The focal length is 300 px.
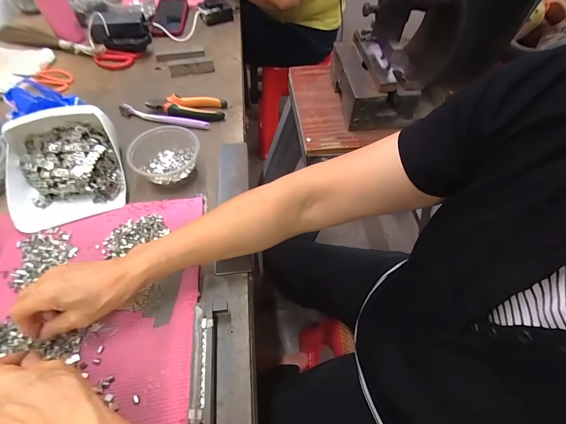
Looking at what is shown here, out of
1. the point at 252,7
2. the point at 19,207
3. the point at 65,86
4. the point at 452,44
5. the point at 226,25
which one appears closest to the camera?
the point at 19,207

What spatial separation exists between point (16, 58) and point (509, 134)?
90.2 cm

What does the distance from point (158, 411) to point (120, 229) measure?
0.24 m

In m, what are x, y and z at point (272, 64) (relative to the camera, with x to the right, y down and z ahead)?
(-0.042, -0.569, 1.157)

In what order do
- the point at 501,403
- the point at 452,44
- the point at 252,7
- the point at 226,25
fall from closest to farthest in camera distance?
the point at 501,403, the point at 452,44, the point at 226,25, the point at 252,7

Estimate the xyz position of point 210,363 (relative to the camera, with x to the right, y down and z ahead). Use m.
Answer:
(-0.078, 0.163, 0.322)

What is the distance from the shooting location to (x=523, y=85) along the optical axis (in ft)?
0.73

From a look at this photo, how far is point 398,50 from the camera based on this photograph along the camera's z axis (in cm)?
53.5

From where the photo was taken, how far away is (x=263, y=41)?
103.1cm

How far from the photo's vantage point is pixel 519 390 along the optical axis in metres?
0.19

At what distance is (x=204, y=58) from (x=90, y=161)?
1.293ft

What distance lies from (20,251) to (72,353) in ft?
0.56

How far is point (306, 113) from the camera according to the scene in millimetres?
650

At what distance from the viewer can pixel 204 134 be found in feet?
1.84

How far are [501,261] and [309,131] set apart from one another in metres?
0.46

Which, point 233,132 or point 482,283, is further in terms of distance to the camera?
point 233,132

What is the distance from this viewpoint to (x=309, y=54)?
1.15 meters

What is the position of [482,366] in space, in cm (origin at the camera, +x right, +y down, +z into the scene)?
(15.1, 11.7, 22.7)

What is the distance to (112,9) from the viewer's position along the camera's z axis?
29.64 inches

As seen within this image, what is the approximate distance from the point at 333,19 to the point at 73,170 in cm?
98.4

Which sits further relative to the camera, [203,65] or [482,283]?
[203,65]

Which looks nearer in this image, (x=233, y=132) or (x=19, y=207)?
(x=19, y=207)

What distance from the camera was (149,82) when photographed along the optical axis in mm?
647
